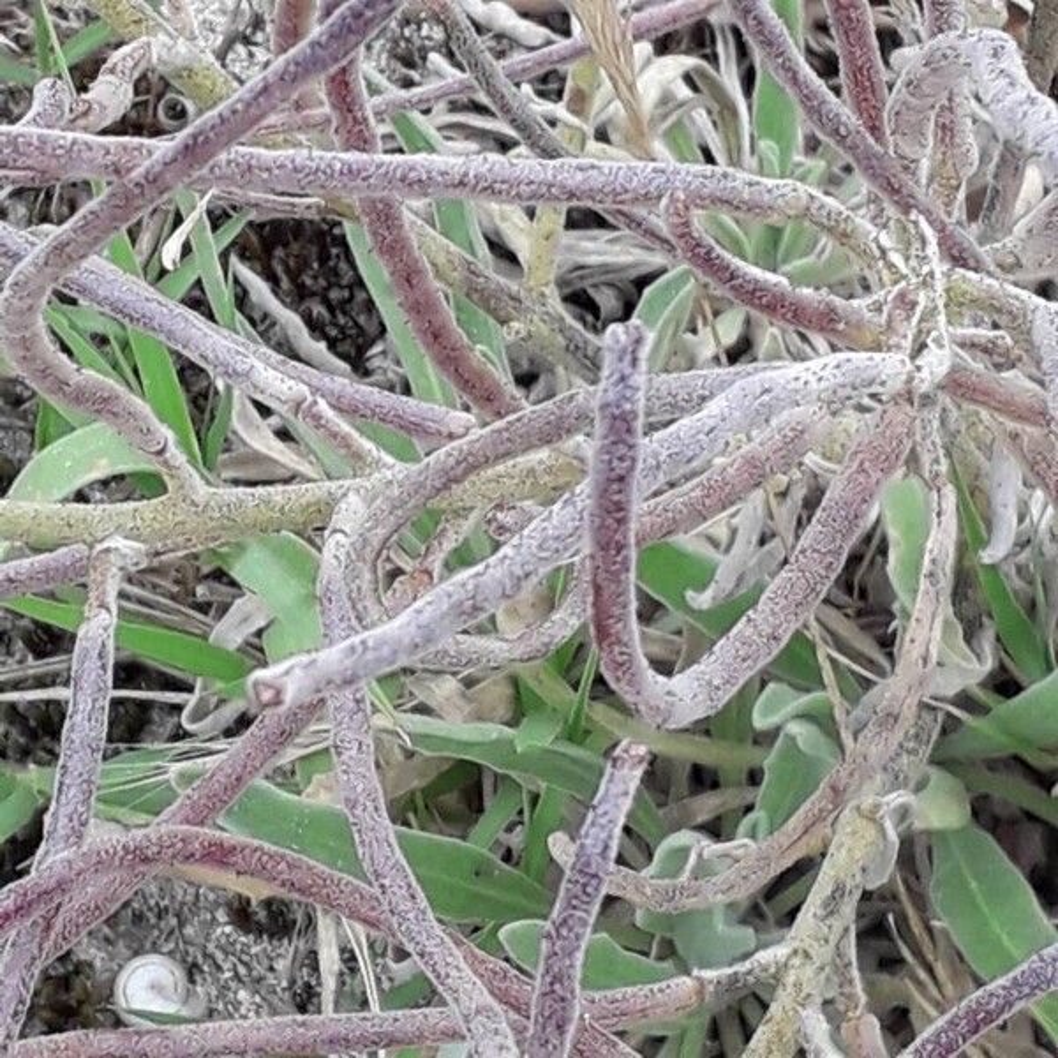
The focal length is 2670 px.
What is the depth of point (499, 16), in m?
0.34
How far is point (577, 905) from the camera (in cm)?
18.9
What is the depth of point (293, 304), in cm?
34.1
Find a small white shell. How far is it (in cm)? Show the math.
Pixel: (156, 991)
Edge pixels: (115, 984), (203, 1000)
Size in pixels = √((203 - 115)² + (1000 - 984)²) = 89 px
Real size ≈ 1.0 cm
Distance from the camera = focal length × real size / size in pixels = 2670 × 1.0 / 89 = 30.0 cm
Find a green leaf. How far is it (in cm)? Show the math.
Pixel: (427, 854)
Edge pixels: (177, 780), (547, 907)
Size in pixels = √((547 - 177)² + (907 - 780)²) = 391 px
Real size ≈ 4.3 cm
Distance from the camera = focal length × real size / size in pixels = 2670 × 4.3 / 391 = 29.4 cm
